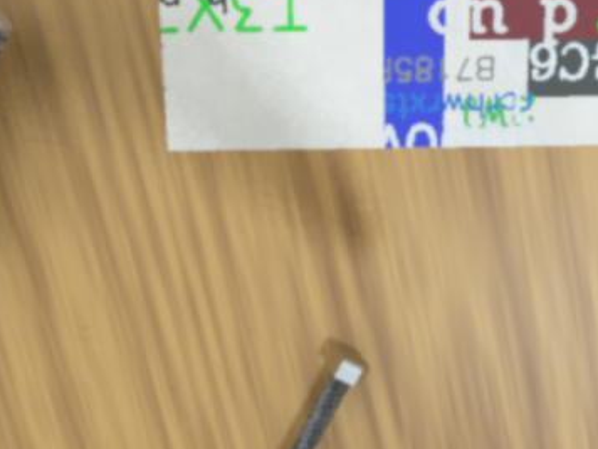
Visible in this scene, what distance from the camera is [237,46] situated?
18.6 centimetres

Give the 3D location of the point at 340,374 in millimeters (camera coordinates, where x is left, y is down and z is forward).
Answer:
(-11, 38, 192)

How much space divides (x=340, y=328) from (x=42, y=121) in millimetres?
92

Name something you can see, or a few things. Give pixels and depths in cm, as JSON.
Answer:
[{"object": "bolt", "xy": [323, 411], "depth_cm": 19.7}]

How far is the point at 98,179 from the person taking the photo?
0.639 ft

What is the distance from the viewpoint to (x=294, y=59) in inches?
7.33

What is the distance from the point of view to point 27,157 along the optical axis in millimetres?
195

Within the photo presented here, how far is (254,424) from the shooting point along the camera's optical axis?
0.21 m

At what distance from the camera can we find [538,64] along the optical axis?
0.602ft

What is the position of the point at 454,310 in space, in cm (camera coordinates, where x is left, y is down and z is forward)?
(-4.1, 2.2, 19.7)

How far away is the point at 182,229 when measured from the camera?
19.6 centimetres

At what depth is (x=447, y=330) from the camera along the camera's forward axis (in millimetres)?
198
